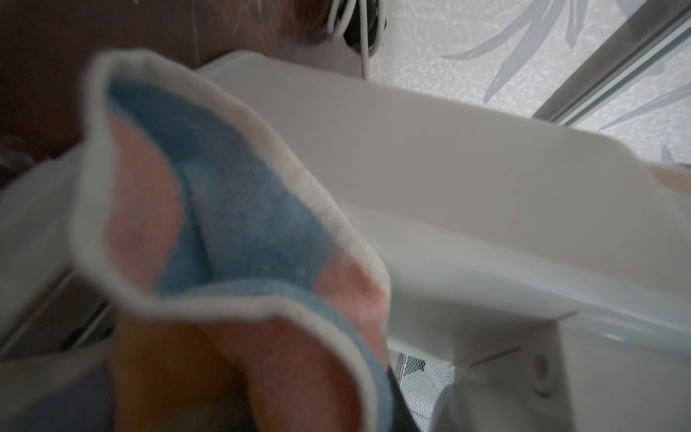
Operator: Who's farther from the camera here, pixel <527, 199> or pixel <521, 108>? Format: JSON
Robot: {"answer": "pixel <521, 108>"}
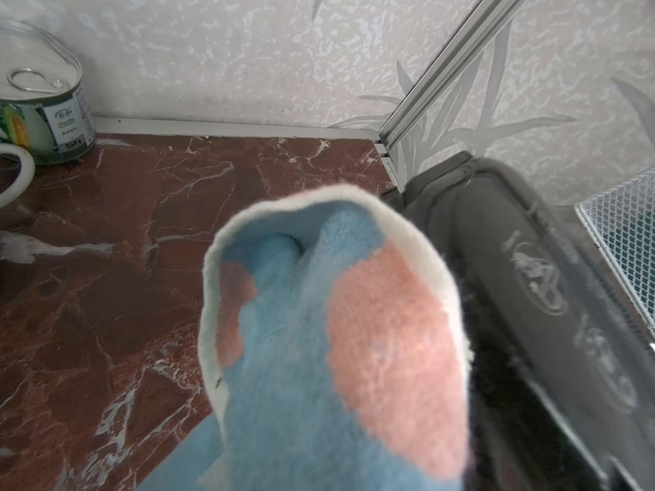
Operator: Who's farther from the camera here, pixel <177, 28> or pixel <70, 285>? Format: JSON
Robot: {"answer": "pixel <177, 28>"}
